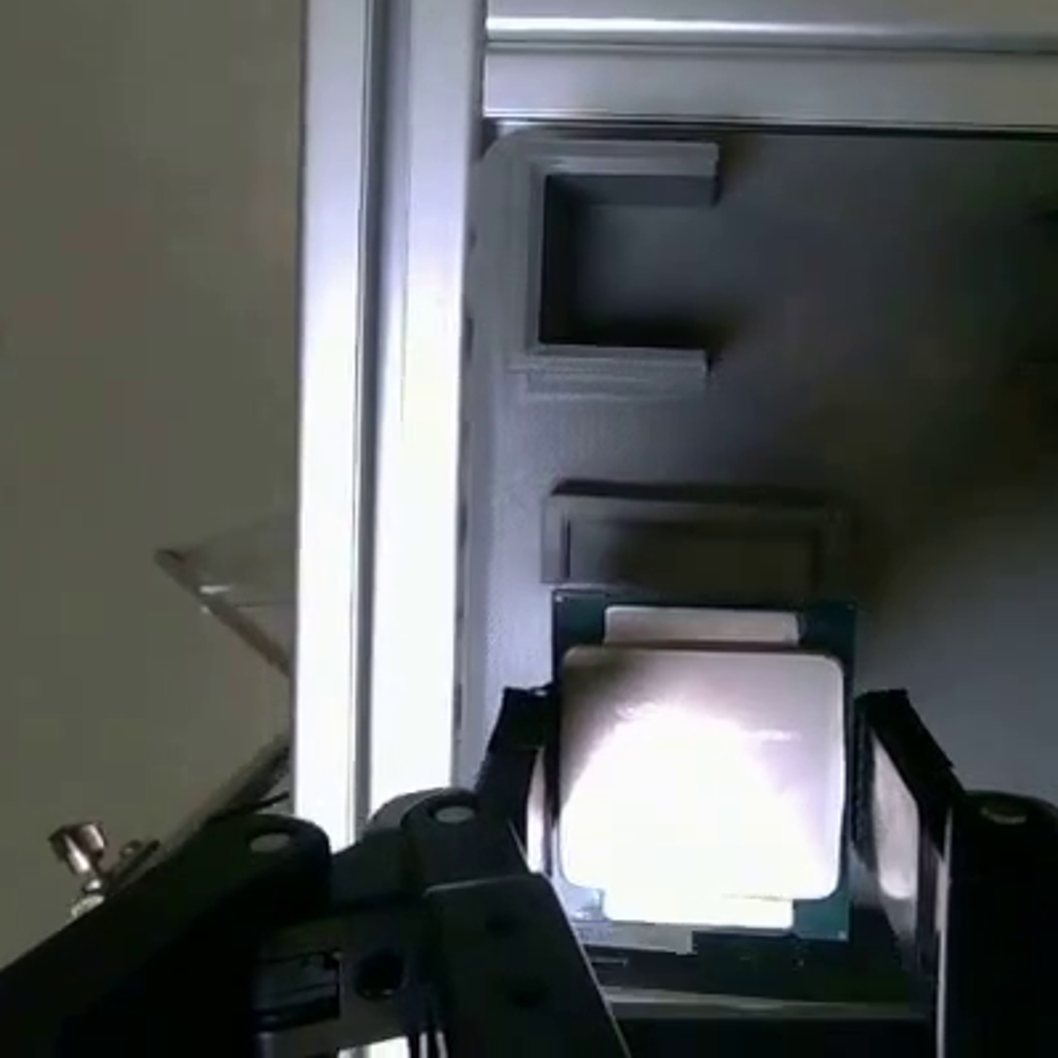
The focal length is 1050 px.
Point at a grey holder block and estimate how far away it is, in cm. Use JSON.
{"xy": [693, 542], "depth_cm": 19.3}
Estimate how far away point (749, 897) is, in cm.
14.0
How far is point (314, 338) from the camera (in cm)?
21.1
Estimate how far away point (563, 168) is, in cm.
16.5
